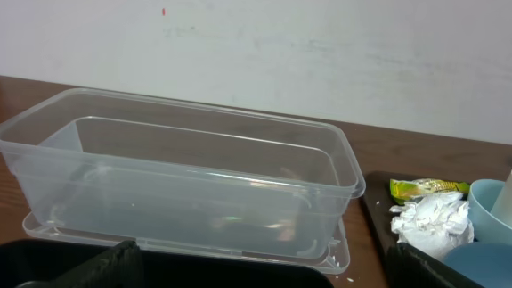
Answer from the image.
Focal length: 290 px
Ignoring sideways offset, the blue dish @ (507, 267) is ahead of the fingertips along the gripper's axis by 5.3 inches.
For a straight-on approach to the blue dish @ (507, 267), shift the end effector 9.4 inches to the right and 5.9 inches down.
